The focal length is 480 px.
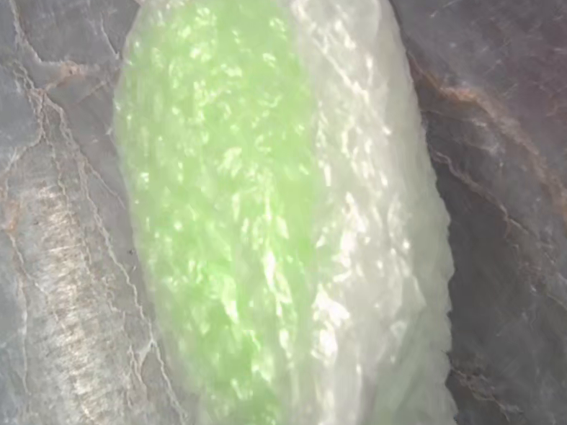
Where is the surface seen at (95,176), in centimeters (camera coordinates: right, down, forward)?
(-8.9, -1.6, 23.8)

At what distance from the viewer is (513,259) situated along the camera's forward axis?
0.225 m

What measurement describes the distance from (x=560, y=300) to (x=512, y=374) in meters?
0.041

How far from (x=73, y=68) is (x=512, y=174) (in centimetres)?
22.8

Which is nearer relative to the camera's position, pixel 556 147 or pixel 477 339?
pixel 477 339

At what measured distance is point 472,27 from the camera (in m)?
0.258

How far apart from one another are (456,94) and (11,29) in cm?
23.4

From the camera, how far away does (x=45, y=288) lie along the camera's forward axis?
225mm

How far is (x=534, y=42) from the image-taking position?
25.5cm

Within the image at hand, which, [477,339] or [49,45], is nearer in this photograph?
[477,339]

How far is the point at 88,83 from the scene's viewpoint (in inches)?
9.87

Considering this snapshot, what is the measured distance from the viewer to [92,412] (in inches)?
8.31

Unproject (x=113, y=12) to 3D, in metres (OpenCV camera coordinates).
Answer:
(-0.089, -0.100, 0.261)

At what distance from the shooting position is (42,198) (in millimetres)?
236

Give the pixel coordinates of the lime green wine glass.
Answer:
(217, 195)

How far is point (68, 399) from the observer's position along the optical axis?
0.698 ft

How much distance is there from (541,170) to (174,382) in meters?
0.198
